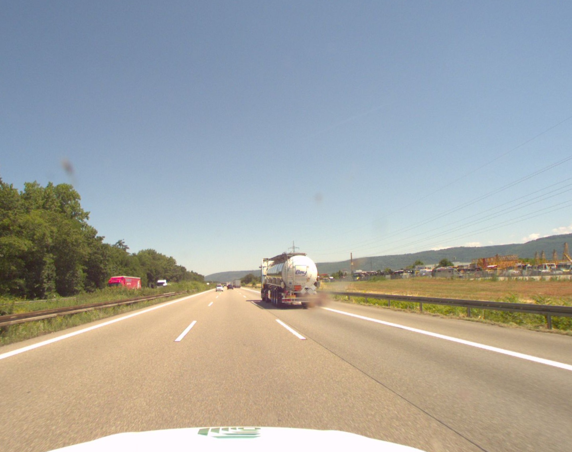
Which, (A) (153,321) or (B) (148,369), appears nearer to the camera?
(B) (148,369)

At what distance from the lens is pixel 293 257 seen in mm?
22944

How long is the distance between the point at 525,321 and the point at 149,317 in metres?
15.1

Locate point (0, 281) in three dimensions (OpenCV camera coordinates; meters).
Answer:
(-42.01, 7.65, 50.36)

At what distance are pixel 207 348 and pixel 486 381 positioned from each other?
5.62 meters

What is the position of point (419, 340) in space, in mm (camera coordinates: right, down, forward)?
(3336, 2955, 10352)

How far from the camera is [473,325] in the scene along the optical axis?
46.2 feet

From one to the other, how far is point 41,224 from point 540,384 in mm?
62668

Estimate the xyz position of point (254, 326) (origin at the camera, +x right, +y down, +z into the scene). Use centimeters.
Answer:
(-121, 360, 1372)

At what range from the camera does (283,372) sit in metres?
6.44

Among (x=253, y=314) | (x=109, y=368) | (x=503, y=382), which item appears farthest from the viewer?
(x=253, y=314)

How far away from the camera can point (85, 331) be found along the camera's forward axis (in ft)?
39.8

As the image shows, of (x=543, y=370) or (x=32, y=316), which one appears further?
(x=32, y=316)

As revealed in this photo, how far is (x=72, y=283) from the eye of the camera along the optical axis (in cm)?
6637

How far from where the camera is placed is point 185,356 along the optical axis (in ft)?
25.1

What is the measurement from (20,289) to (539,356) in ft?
211

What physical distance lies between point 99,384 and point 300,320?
1110 centimetres

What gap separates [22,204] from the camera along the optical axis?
183 feet

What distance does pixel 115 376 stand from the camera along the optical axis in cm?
592

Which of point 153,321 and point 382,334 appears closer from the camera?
point 382,334

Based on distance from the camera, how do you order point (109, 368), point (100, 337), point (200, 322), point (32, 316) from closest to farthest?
point (109, 368) → point (100, 337) → point (32, 316) → point (200, 322)

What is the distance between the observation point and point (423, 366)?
720 centimetres

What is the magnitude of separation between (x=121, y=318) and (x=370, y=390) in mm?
15074
